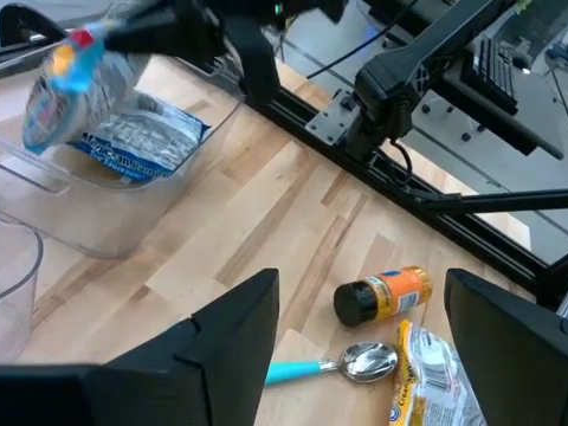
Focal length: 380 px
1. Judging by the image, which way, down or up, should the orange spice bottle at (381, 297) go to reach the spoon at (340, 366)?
down
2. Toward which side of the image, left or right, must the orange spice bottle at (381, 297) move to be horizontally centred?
left
